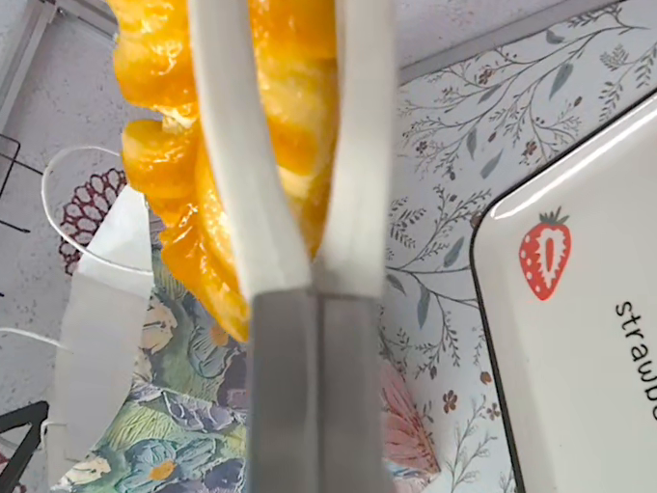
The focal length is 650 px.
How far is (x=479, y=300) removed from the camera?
52.5 cm

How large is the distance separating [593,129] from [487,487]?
271 millimetres

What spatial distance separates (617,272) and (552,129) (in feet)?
0.472

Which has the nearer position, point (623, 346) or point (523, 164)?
point (623, 346)

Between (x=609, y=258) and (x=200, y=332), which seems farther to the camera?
(x=609, y=258)

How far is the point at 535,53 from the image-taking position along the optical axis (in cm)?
59.1

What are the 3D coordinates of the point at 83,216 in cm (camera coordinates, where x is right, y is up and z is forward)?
(-31.4, 3.8, 82.4)

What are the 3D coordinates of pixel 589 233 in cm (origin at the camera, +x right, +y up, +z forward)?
(19.3, 1.0, 48.1)

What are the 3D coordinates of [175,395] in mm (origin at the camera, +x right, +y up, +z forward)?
(-95, -85, 406)

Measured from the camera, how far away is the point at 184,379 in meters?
0.412

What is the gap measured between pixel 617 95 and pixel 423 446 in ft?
0.999

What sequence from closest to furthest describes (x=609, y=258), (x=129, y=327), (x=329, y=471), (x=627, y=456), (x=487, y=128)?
1. (x=329, y=471)
2. (x=627, y=456)
3. (x=609, y=258)
4. (x=129, y=327)
5. (x=487, y=128)

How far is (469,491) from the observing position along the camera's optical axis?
50.1 cm

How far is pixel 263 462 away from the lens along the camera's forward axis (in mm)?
64

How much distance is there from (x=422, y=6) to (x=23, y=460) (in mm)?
541

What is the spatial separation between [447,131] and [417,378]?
234mm

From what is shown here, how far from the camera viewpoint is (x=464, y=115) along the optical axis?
642 millimetres

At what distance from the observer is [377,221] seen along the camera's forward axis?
76 millimetres

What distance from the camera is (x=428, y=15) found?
69.0 centimetres

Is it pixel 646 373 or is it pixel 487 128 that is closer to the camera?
pixel 646 373

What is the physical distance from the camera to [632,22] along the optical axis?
516mm

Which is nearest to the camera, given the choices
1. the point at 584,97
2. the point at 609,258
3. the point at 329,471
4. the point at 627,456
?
the point at 329,471

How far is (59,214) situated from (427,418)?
52.2 cm
